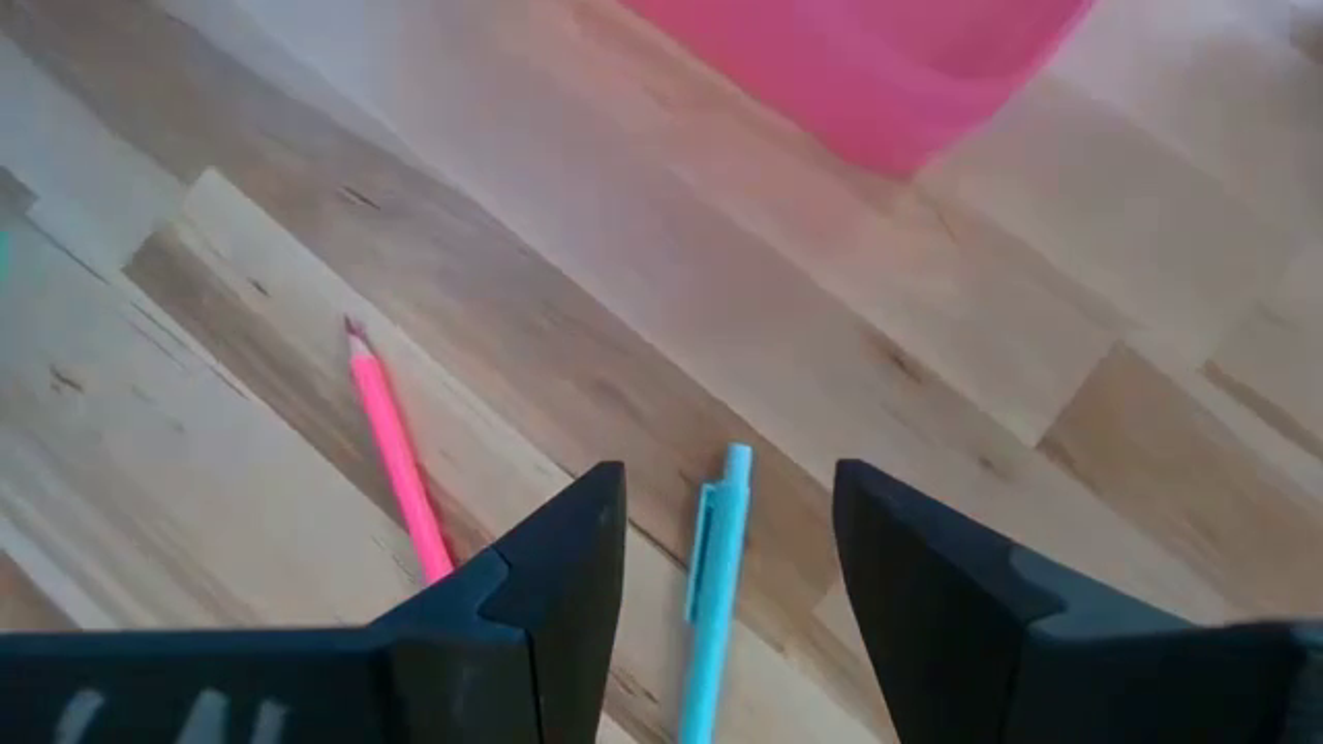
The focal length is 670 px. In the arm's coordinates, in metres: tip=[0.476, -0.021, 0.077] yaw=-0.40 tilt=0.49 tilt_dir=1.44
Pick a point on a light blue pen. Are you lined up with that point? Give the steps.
Light blue pen: pixel (724, 499)
Where the gripper would land: (751, 471)
Gap right in the image ≈ -0.007 m
Gap up in the image ≈ -0.008 m
Image right, in the arm's axes = (cos(yaw), sin(yaw)) = (cos(-0.40), sin(-0.40)) = (0.921, -0.389)
Image up, in the arm's axes = (-sin(yaw), cos(yaw)) = (0.389, 0.921)
Move = gap right * image right + gap up * image up = -0.007 * (0.921, -0.389) + (-0.008) * (0.389, 0.921) = (-0.010, -0.005) m
Target = tip + move = (0.476, -0.021) + (-0.010, -0.005) = (0.466, -0.026) m
Length of the move = sqrt((-0.010)^2 + (-0.005)^2) = 0.011 m
Lined up (within 0.02 m)? 0.011 < 0.02, so yes
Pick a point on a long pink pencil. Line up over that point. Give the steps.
Long pink pencil: pixel (368, 373)
Where the gripper would land: (751, 471)
Gap right in the image ≈ -0.111 m
Gap up in the image ≈ 0.027 m
Image right, in the arm's axes = (cos(yaw), sin(yaw)) = (cos(-0.40), sin(-0.40)) = (0.921, -0.389)
Image up, in the arm's axes = (-sin(yaw), cos(yaw)) = (0.389, 0.921)
Move = gap right * image right + gap up * image up = -0.111 * (0.921, -0.389) + 0.027 * (0.389, 0.921) = (-0.092, 0.068) m
Target = tip + move = (0.476, -0.021) + (-0.092, 0.068) = (0.384, 0.047) m
Length of the move = sqrt((-0.092)^2 + 0.068^2) = 0.114 m
Lined up already (within 0.02 m)? 0.114 >= 0.02, so no
